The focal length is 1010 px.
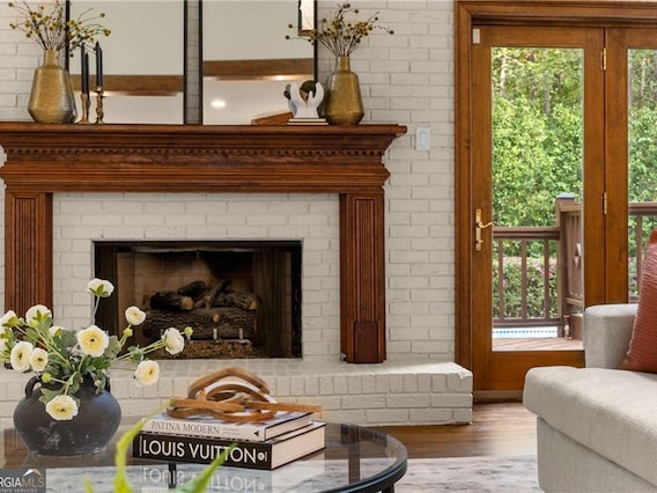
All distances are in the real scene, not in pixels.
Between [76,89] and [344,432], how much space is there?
2.98 meters

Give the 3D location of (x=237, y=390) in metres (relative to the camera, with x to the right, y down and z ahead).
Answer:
(-0.20, 0.32, 2.27)

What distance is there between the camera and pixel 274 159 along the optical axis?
481 centimetres

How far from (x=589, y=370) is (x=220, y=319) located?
8.13 ft

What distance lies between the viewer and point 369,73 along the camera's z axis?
5.01 meters

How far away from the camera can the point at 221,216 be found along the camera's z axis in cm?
495

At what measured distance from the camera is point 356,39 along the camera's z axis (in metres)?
4.84

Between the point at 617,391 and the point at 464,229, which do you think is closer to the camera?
the point at 617,391

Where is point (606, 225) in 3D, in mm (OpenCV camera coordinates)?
(1458, -112, 5281)

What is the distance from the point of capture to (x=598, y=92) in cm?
527

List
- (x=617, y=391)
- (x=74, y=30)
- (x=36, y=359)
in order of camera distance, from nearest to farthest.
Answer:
(x=36, y=359) → (x=617, y=391) → (x=74, y=30)

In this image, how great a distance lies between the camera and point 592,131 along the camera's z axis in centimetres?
527

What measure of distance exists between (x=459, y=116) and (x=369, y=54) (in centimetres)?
54

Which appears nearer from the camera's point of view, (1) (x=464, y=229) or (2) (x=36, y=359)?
(2) (x=36, y=359)

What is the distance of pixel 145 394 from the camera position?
179 inches

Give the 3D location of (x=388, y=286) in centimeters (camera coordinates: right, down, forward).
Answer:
(29, 20, 500)

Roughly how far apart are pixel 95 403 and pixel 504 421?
2.86 meters

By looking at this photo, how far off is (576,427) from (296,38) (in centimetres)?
279

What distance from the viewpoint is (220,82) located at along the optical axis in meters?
4.87

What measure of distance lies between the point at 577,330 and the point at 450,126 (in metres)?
1.28

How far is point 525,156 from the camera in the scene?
17.2 ft

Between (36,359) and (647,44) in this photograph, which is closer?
(36,359)

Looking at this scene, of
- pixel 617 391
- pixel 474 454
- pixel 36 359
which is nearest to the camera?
pixel 36 359
